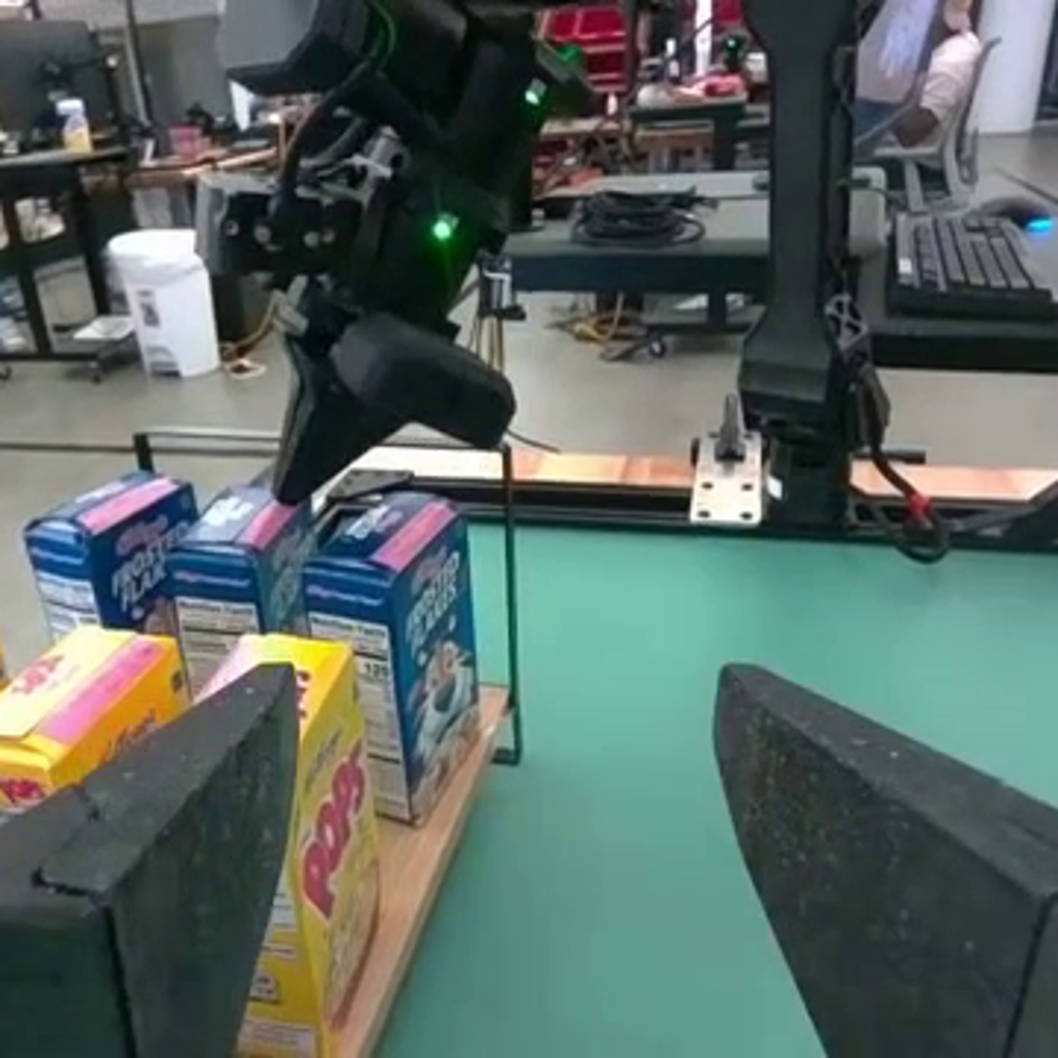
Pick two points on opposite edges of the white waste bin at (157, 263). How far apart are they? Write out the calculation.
Real size ≈ 37.3 cm
Edges: (131, 314), (209, 289)
Apparent size = √((209 - 131)² + (314 - 289)²) = 82 px
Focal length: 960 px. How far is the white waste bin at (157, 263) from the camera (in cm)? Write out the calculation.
Depth = focal length × real size / apparent size = 960 × 37.3 / 82 = 436.7 cm
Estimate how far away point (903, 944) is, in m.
0.07
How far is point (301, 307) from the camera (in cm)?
39.1
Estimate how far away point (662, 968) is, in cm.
38.5
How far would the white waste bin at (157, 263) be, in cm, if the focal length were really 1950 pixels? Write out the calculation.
Depth = focal length × real size / apparent size = 1950 × 37.3 / 82 = 887.0 cm
